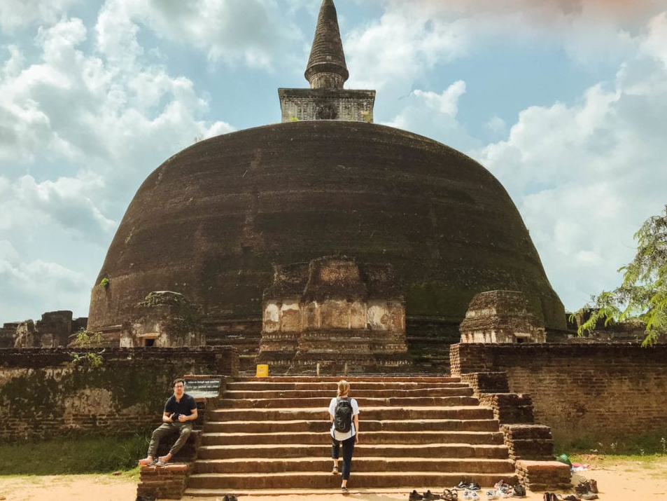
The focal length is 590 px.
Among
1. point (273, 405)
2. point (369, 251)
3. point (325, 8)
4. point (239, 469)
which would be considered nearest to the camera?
point (239, 469)

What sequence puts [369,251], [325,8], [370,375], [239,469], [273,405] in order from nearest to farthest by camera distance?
1. [239,469]
2. [273,405]
3. [370,375]
4. [369,251]
5. [325,8]

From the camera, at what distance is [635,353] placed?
982cm

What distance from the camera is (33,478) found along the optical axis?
26.1 feet

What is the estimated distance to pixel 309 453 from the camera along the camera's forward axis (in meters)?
7.22

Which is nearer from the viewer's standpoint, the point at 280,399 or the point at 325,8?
the point at 280,399

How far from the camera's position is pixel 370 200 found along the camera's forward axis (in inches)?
674

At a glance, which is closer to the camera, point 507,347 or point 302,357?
point 507,347

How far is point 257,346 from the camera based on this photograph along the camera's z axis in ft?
48.5

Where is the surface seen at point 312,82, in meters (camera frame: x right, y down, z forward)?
(-1.02, -8.14, 28.83)

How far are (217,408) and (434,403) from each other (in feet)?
9.96

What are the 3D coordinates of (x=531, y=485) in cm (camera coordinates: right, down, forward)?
(216, 255, 647)

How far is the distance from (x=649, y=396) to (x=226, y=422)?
22.2ft

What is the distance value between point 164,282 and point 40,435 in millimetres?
7991

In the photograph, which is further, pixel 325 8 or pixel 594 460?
pixel 325 8

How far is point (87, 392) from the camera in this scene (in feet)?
29.9

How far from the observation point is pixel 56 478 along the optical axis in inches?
313

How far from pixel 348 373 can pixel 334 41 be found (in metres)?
21.0

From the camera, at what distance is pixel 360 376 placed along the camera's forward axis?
10.3 meters

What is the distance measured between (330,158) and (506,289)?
6483 millimetres

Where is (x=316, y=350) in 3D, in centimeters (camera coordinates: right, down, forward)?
(-37, 213, 1266)

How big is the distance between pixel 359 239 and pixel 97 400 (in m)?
8.82

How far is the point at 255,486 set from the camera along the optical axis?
6645 mm
